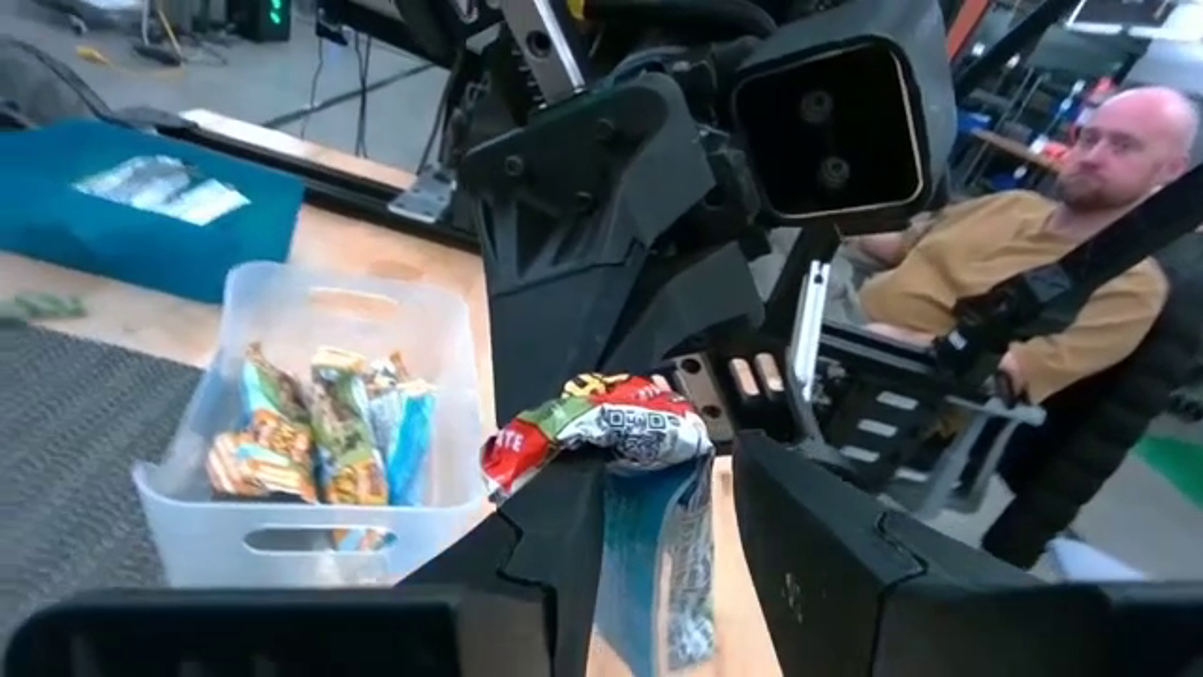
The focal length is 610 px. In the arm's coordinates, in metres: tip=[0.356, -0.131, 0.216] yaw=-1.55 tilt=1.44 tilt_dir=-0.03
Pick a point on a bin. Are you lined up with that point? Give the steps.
Bin: at (232, 544)
Spot straight below the gripper: (662, 450)
Error right in the image ≈ -0.111 m
Error up in the image ≈ 0.086 m (measured in the arm's xy plane; from this camera angle, the point appears below the landing spot)
Image right, in the arm's axes = (cos(yaw), sin(yaw)) = (cos(-1.55), sin(-1.55)) = (0.021, -1.000)
Image up, in the arm's axes = (-sin(yaw), cos(yaw)) = (1.000, 0.021)
Move = error right × image right + error up × image up = -0.111 × (0.021, -1.000) + 0.086 × (1.000, 0.021) = (0.084, 0.113) m
Target = tip + move = (0.356, -0.131) + (0.084, 0.113) = (0.440, -0.018) m
Length of the move = √(0.084² + 0.113²) = 0.141 m
Lined up (within 0.02 m)? 0.141 ≥ 0.02, so no
